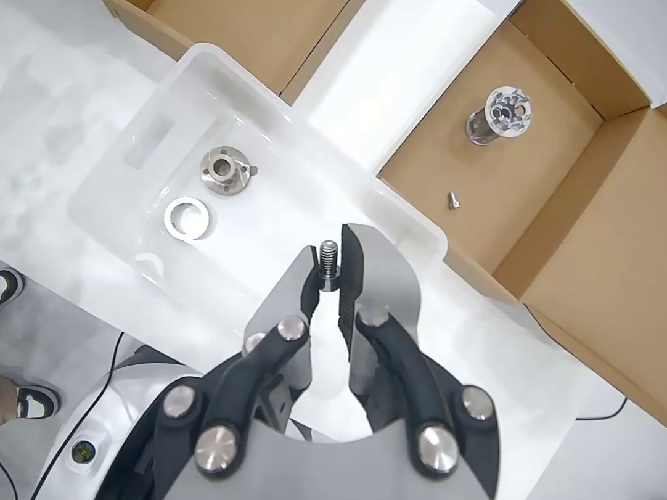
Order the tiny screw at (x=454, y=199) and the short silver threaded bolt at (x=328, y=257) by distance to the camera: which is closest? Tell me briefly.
That's the short silver threaded bolt.
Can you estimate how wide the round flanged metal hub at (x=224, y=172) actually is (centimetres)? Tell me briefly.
Close to 5.9 cm.
